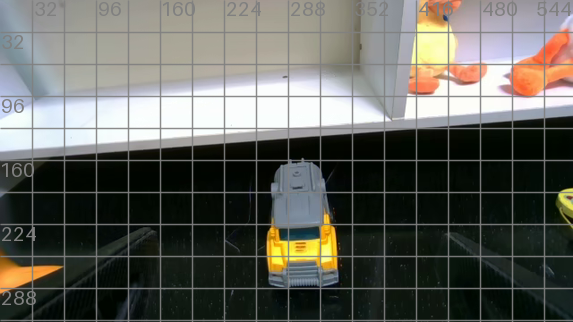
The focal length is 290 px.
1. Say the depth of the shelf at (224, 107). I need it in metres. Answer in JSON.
{"answer_m": 0.359}
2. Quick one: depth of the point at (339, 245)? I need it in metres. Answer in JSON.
{"answer_m": 0.287}
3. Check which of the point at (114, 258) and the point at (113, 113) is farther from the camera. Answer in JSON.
{"answer": "point at (113, 113)"}
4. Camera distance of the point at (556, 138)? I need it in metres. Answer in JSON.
{"answer_m": 0.395}
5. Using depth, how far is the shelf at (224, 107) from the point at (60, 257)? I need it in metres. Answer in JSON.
{"answer_m": 0.245}
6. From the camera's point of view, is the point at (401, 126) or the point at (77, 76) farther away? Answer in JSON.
{"answer": "point at (77, 76)"}
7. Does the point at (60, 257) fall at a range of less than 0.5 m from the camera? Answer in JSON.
{"answer": true}
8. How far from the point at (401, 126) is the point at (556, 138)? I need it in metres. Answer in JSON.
{"answer_m": 0.273}
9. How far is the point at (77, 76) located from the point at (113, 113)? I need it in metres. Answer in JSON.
{"answer_m": 0.172}
